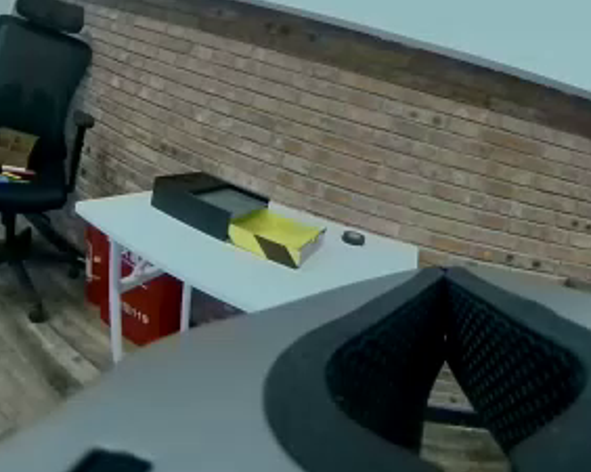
Please tell me the depth of point (527, 108) as seen from the camera. (Unit: centimetres) A rough figure will do. Approximately 81 centimeters.
Please tell me the depth of point (420, 57) as seen from the camera. (Unit: centimetres) A rough figure will do. Approximately 91 centimeters.
Please tell me the depth of point (508, 137) as seen from the camera. (Unit: centimetres) A rough figure will do. Approximately 87 centimeters.
Please tell me the depth of point (351, 200) as seen from the camera. (Unit: centimetres) A rough figure will do. Approximately 113 centimeters.
